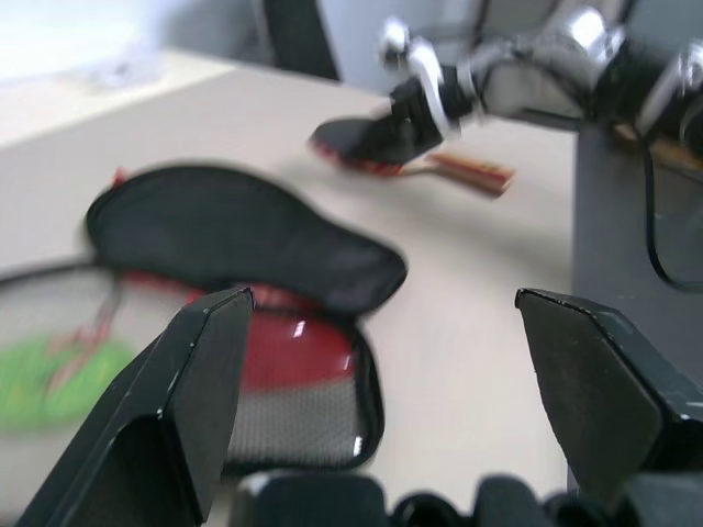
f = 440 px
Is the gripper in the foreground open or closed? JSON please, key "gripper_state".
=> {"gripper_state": "open"}
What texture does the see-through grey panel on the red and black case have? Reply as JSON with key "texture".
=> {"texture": "mesh"}
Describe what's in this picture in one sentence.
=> An open black gripper is over a pale table holding a black and red case with a mesh panel and a bright green item on the left, while another robot arm farther back has its gripper at a black and red paddle-like object with a wooden handle.
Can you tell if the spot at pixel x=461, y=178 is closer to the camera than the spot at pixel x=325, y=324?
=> no
